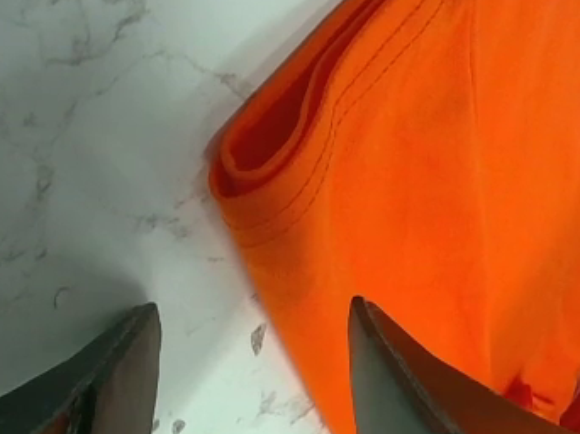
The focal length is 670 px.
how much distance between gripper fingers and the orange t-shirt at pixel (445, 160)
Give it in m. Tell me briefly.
The fingertips are 0.104 meters from the orange t-shirt.
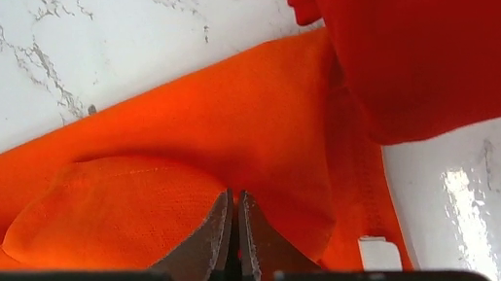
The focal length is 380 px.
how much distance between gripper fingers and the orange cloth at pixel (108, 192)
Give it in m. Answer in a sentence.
The fingertips are 0.096 meters from the orange cloth at pixel (108, 192).
